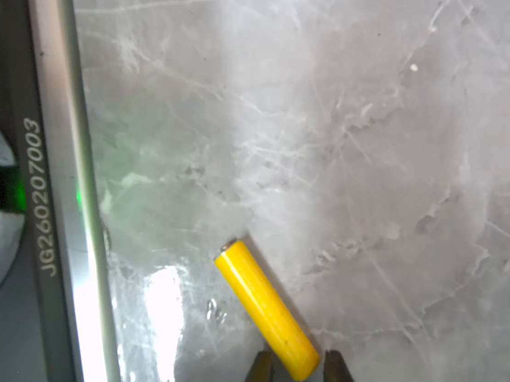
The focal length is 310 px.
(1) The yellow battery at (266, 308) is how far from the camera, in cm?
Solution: I'd say 9.5 cm.
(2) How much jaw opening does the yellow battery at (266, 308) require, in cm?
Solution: Probably around 1.1 cm.
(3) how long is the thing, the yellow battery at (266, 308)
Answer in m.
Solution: It measures roughly 0.046 m.
